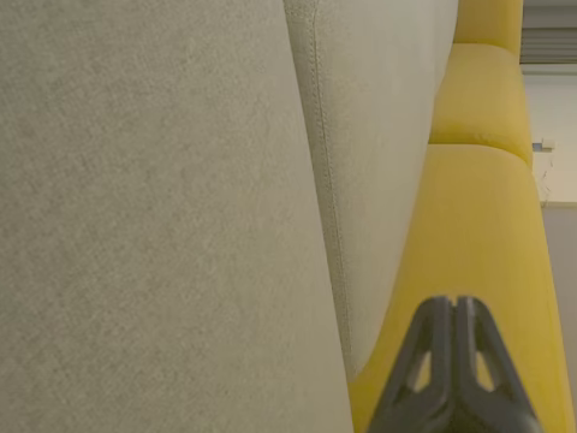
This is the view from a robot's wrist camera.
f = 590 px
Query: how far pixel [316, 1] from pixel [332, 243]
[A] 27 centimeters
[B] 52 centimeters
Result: [A]
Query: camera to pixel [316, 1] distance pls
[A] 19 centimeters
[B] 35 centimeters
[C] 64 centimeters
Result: [C]
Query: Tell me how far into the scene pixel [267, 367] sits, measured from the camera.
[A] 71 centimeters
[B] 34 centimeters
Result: [B]
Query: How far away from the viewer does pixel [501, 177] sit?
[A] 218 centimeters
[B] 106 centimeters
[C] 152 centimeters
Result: [C]
